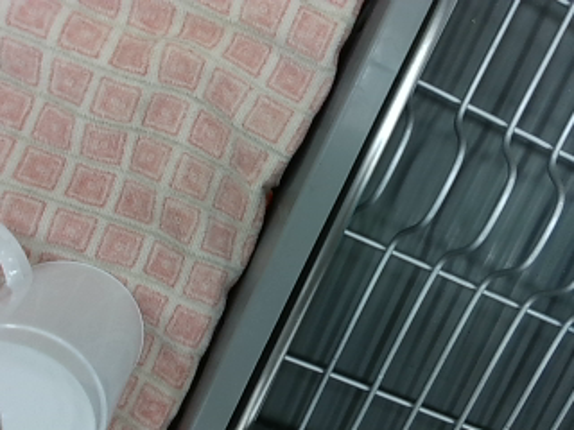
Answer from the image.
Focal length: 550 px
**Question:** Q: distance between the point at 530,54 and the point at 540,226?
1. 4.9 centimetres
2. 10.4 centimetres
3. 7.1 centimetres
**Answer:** 2

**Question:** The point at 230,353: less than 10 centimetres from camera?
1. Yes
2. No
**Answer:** 2

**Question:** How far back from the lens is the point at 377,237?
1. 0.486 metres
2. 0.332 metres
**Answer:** 2

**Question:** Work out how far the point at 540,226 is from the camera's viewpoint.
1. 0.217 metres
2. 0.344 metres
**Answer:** 2

